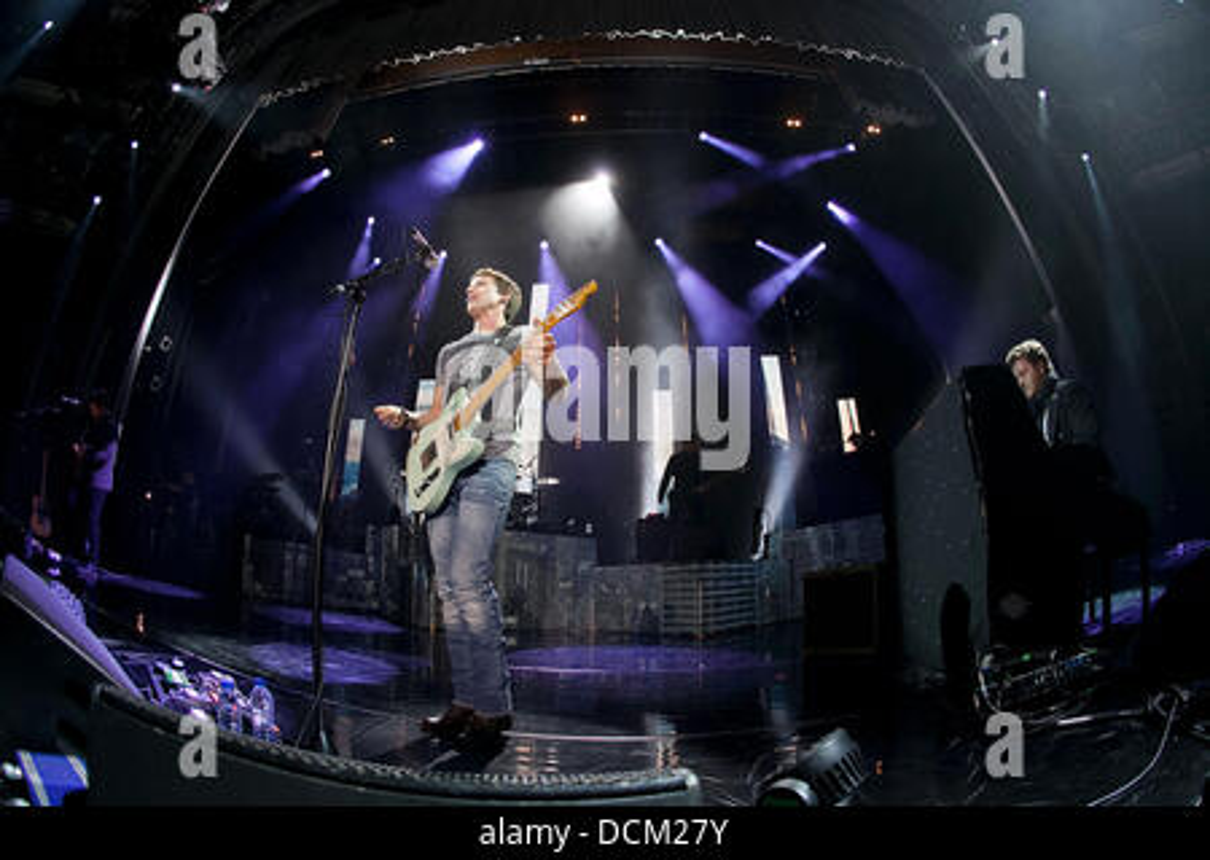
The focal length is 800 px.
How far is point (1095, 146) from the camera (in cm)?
304.9
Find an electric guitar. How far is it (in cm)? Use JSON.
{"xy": [463, 423], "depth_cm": 276.0}
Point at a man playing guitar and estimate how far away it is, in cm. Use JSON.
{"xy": [477, 506], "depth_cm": 281.0}
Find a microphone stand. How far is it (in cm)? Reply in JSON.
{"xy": [329, 487], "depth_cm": 275.3}
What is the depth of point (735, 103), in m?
2.801
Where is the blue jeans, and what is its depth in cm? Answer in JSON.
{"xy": [474, 581], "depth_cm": 277.3}
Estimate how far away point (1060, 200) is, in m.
3.040
